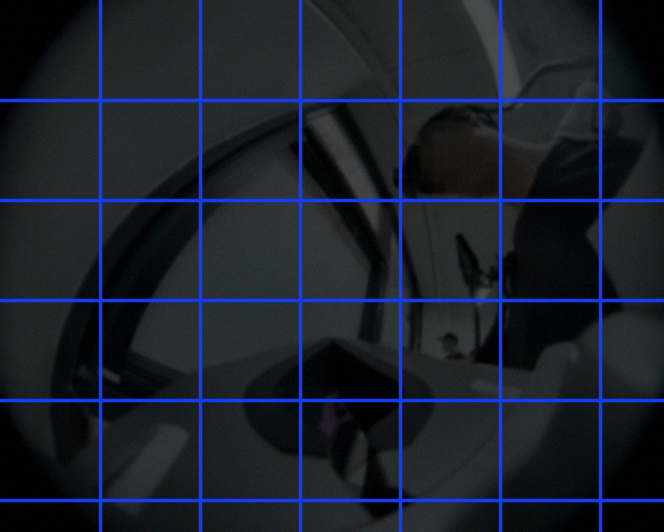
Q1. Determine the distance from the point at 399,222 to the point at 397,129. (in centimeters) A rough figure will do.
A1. 107

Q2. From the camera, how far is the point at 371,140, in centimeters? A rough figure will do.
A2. 116

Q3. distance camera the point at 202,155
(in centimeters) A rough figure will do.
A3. 20

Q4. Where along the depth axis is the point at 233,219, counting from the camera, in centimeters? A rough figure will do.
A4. 34

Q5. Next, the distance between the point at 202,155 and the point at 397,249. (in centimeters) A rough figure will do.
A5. 217

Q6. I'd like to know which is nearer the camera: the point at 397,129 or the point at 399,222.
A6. point at 397,129

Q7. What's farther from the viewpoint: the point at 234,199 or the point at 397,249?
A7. point at 397,249

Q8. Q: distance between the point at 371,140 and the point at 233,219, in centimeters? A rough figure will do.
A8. 142

